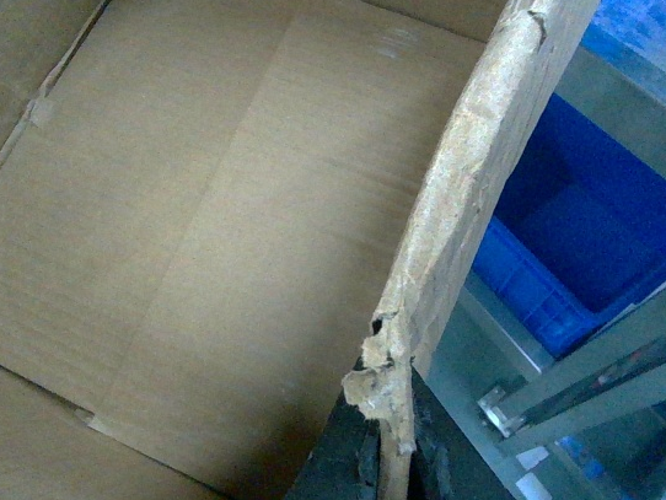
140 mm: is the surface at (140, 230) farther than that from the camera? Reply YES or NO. YES.
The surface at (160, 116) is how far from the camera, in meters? 0.318 m.
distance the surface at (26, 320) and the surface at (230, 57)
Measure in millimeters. 205 mm.
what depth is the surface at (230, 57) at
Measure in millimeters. 327 mm.
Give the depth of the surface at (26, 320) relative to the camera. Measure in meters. 0.284 m.
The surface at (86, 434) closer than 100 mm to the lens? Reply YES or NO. NO.
